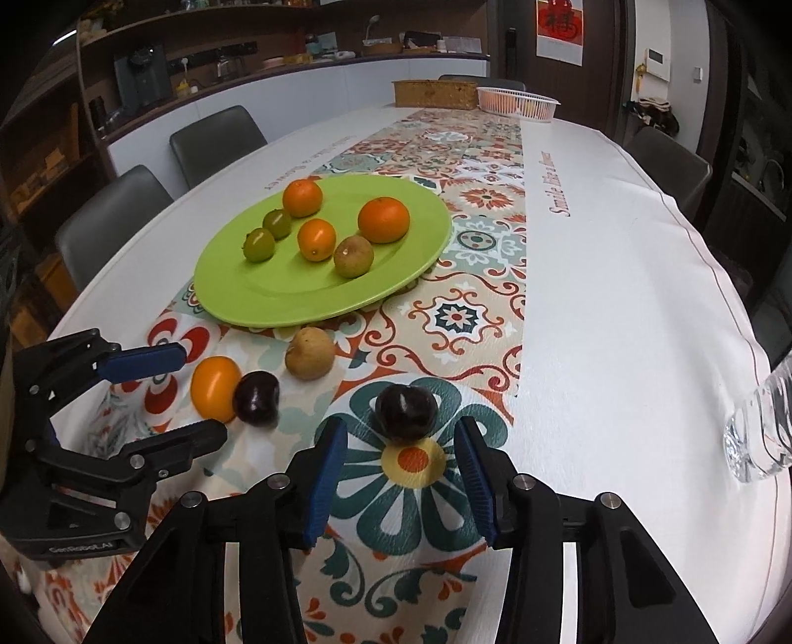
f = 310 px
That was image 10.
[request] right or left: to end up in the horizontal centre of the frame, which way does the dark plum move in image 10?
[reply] right
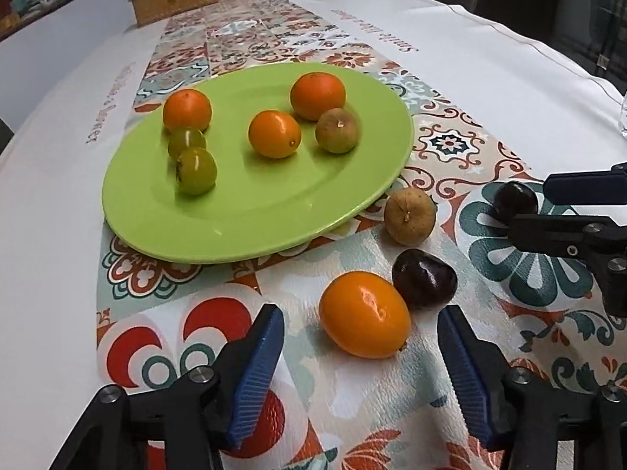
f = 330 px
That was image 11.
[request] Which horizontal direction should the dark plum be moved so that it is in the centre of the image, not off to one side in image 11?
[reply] left
